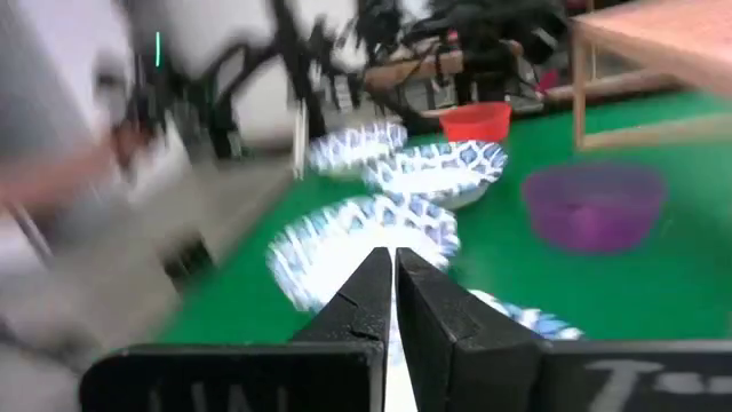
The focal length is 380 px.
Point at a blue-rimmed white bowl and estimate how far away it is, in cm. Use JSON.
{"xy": [443, 172], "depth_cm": 52.0}
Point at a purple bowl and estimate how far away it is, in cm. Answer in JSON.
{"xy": [593, 200], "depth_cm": 41.0}
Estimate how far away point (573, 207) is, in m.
0.414
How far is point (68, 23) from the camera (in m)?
2.888
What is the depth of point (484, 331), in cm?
6.3
